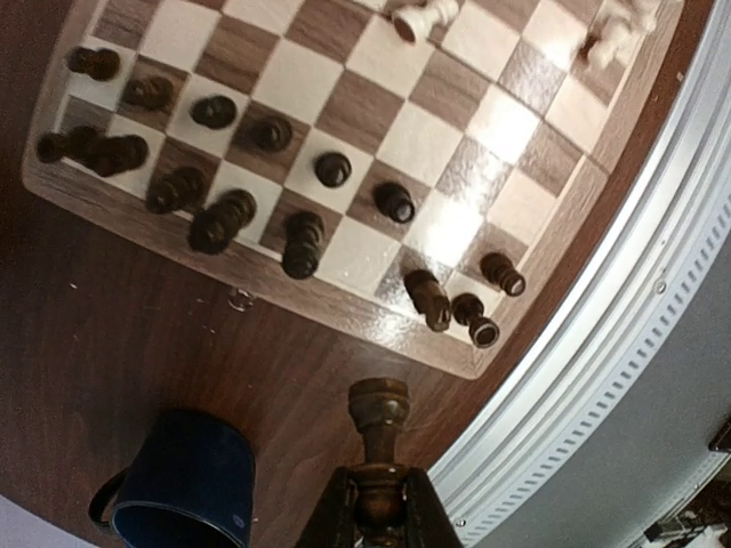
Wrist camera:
<question>distance camera the surface at (414,346)
Use inches. Digits only.</question>
<answer>8.1</answer>
<question>Need the closer of the surface at (543,139) and the surface at (73,474) to the camera.</question>
<answer>surface at (543,139)</answer>
<question>Distance from camera: which is greater, the surface at (330,323) or the surface at (520,126)?</question>
<answer>surface at (330,323)</answer>
<question>If I'm looking through this camera, how far away is the surface at (97,167), in inches? Digits only.</question>
<answer>4.6</answer>
<question>What distance is the surface at (294,413) from the camera at, in inches? Digits only.</question>
<answer>9.6</answer>
